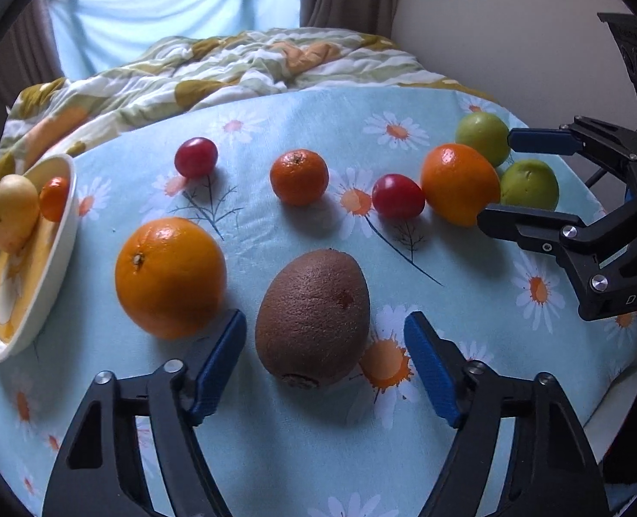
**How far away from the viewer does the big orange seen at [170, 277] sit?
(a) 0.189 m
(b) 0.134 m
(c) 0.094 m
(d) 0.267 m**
c

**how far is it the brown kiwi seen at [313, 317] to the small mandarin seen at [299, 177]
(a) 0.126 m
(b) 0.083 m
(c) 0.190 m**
b

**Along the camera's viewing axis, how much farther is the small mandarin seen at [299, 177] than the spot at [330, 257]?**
0.026 m

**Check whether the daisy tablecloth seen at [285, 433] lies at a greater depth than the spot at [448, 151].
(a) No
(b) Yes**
a

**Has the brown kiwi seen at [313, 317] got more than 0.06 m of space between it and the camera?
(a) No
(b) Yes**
b

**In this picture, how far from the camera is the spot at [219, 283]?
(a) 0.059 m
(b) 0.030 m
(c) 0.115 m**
c

